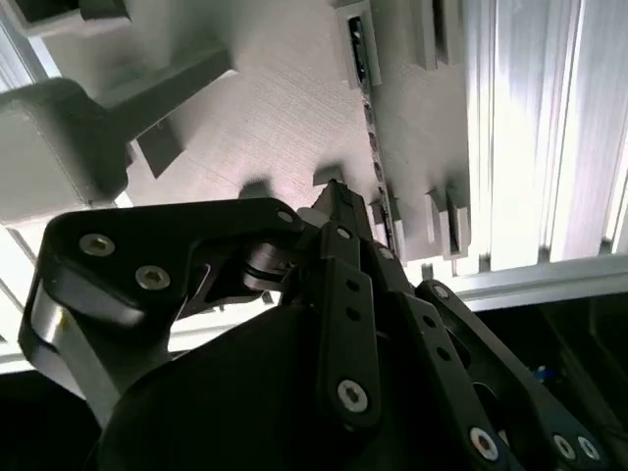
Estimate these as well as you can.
**Question:** What's the depth of the surface at (108, 130) in this frame? [cm]
**Answer:** Around 9 cm

**Question:** How far is the surface at (105, 244) from where the picture was taken? [cm]
**Answer:** Around 8 cm

**Question:** How much further from the lens than the surface at (51, 345) is the surface at (517, 212)? [cm]
**Answer:** Around 17 cm

